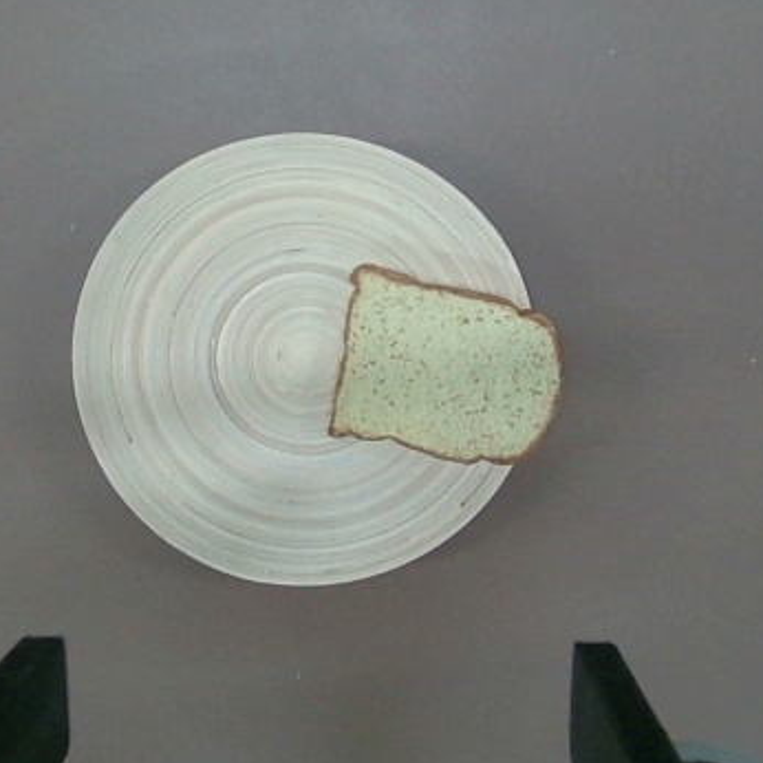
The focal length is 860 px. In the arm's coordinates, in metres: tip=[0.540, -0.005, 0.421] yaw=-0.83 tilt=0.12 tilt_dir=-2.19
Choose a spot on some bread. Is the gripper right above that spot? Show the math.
Bread: at (450, 375)
Going straight down, the gripper lands at: (346, 304)
Error right in the image ≈ 0.066 m
Error up in the image ≈ -0.040 m
Image right, in the arm's axes = (cos(yaw), sin(yaw)) = (cos(-0.83), sin(-0.83)) = (0.675, -0.738)
Image up, in the arm's axes = (-sin(yaw), cos(yaw)) = (0.738, 0.675)
Move = error right × image right + error up × image up = 0.066 × (0.675, -0.738) + (-0.040) × (0.738, 0.675) = (0.015, -0.076) m
Goal = tip + move = (0.540, -0.005) + (0.015, -0.076) = (0.555, -0.081) m
Length of the move = √(0.015² + (-0.076)²) = 0.077 m
Lined up (within 0.02 m)? 0.077 ≥ 0.02, so no
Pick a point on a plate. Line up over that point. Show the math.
Plate: at (272, 503)
Going straight down, the gripper lands at: (346, 304)
Error right in the image ≈ -0.053 m
Error up in the image ≈ -0.134 m
Image right, in the arm's axes = (cos(yaw), sin(yaw)) = (cos(-0.83), sin(-0.83)) = (0.675, -0.738)
Image up, in the arm's axes = (-sin(yaw), cos(yaw)) = (0.738, 0.675)
Move = error right × image right + error up × image up = -0.053 × (0.675, -0.738) + (-0.134) × (0.738, 0.675) = (-0.135, -0.051) m
Goal = tip + move = (0.540, -0.005) + (-0.135, -0.051) = (0.405, -0.056) m
Length of the move = √((-0.135)² + (-0.051)²) = 0.144 m
Lined up already (within 0.02 m)? 0.144 ≥ 0.02, so no
